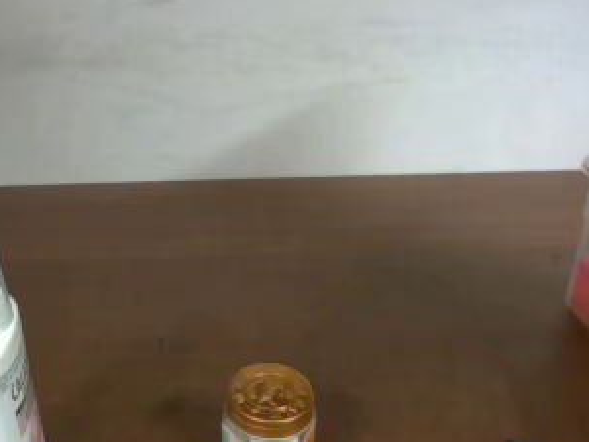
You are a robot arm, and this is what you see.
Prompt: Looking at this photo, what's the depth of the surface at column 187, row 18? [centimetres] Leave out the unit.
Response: 55.1

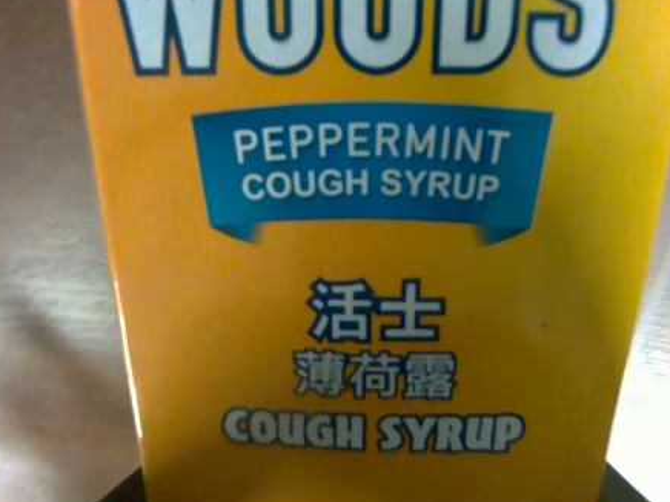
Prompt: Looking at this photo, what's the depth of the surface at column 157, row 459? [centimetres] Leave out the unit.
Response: 6.1

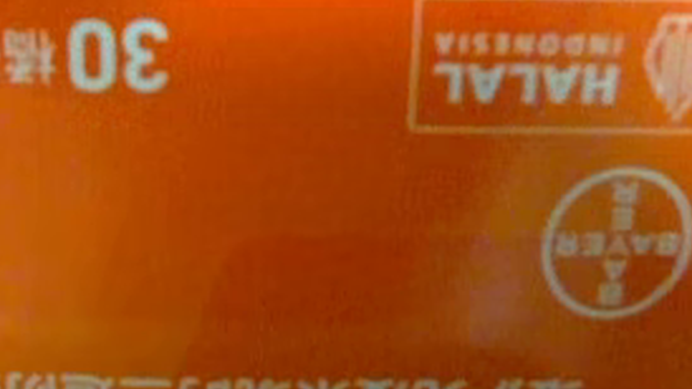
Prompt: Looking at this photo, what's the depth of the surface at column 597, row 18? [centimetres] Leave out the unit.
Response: 4.7

